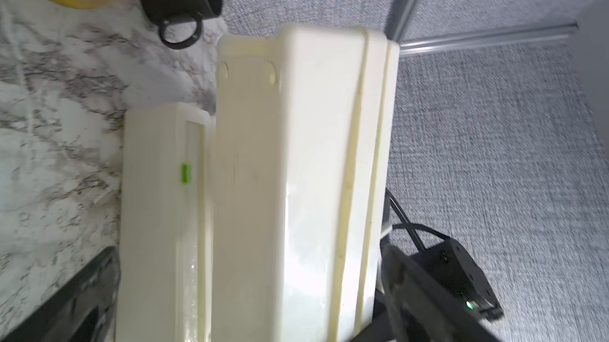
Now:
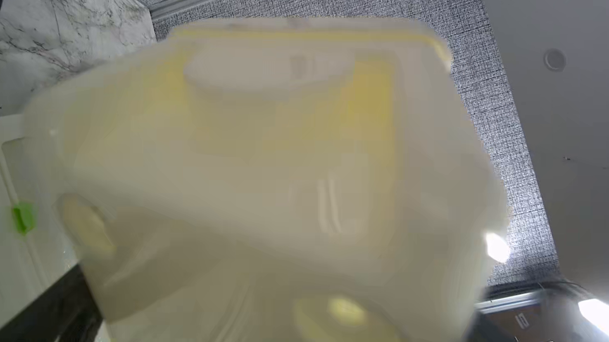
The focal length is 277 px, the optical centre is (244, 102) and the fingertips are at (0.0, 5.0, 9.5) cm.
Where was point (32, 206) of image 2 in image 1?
[192, 167]
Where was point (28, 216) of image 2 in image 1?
[189, 173]
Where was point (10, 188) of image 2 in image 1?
[184, 151]
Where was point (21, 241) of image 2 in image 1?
[183, 190]
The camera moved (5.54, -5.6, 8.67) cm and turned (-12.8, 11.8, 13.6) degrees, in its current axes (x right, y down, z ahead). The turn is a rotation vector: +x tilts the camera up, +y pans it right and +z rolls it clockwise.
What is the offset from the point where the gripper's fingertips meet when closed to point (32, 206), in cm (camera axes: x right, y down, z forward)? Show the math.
Same point in image 1: (192, 167)
Lens distortion: small
With the camera's turn undone = (192, 167) rotated by (12.8, -11.8, -13.6) degrees = (143, 124)
Shift in x = 143 - 32 = 111 px
Pixels from centre = 143 - 244 = -101 px
Depth = (focal length · move right - pixels from centre · move ahead) / shift = (277 · 5.54 - (-101) · 8.67) / 111 = (1534.58 - (-875.67)) / 111 = 2410.25 / 111 = 21.7 cm
Right of the camera ≈ -16.6 cm
Down from the camera ≈ 7.7 cm
Offset = (right, down, depth) - fingertips = (-16.6, 7.7, 21.7) - (0.0, 5.0, 9.5) = (-16.6, 2.7, 12.2) cm
Between the fingers? no
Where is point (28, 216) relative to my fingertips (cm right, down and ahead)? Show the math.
Same point in image 1: (189, 173)
Lens distortion: small
With the camera's turn undone = (189, 173) rotated by (12.8, -11.8, -13.6) degrees = (142, 130)
Shift in x = 142 - 28 = 114 px
Pixels from centre = 142 - 244 = -102 px
Depth = (focal length · move right - pixels from centre · move ahead) / shift = (277 · 5.54 - (-102) · 8.67) / 114 = (1534.58 - (-884.34)) / 114 = 2418.92 / 114 = 21.2 cm
Right of the camera ≈ -16.6 cm
Down from the camera ≈ 8.2 cm
Offset = (right, down, depth) - fingertips = (-16.6, 8.2, 21.2) - (0.0, 5.0, 9.5) = (-16.6, 3.2, 11.7) cm
Between the fingers? no
